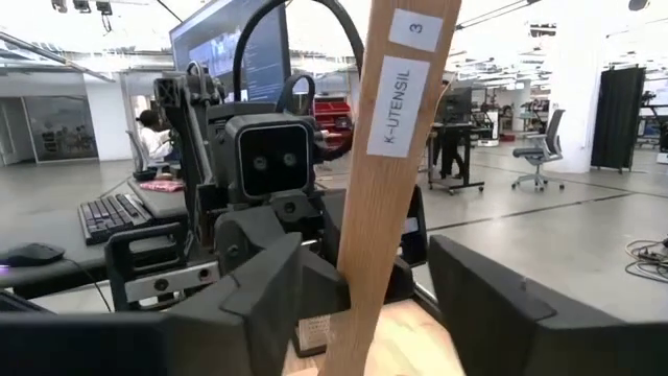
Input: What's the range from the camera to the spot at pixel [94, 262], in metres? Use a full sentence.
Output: The spot at pixel [94, 262] lies at roughly 0.730 metres from the camera.
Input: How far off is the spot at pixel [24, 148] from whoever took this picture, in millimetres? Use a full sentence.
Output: The camera is separated from the spot at pixel [24, 148] by 5064 millimetres.
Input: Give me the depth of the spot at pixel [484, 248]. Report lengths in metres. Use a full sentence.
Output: Looking through the camera, the spot at pixel [484, 248] is about 2.944 metres away.
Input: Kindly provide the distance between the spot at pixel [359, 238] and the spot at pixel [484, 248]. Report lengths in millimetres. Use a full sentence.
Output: distance from the spot at pixel [359, 238] to the spot at pixel [484, 248] is roughly 3150 millimetres
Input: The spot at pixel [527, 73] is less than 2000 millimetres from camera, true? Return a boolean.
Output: false
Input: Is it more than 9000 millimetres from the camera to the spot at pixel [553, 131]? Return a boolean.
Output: false
